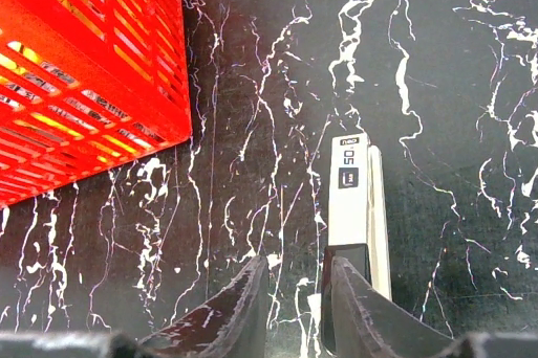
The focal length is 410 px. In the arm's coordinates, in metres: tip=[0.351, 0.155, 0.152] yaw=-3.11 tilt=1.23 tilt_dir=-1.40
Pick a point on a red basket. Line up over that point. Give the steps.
Red basket: at (77, 76)
Where the gripper would land: (379, 310)
Offset right in the picture: about -0.145 m
Offset up in the picture: about 0.129 m
Picture right, in the arm's axes = (cos(yaw), sin(yaw)) = (cos(-3.11), sin(-3.11)) = (-1.000, -0.032)
Picture up, in the arm's axes = (-sin(yaw), cos(yaw)) = (0.032, -1.000)
Move = offset right * picture right + offset up * picture up = -0.145 * (-1.000, -0.032) + 0.129 * (0.032, -1.000) = (0.149, -0.124) m
New position = tip + move = (0.351, 0.155) + (0.149, -0.124) = (0.500, 0.031) m
Length of the move = sqrt(0.149^2 + (-0.124)^2) = 0.194 m
Lined up before moving (within 0.02 m)? 0.194 >= 0.02, so no
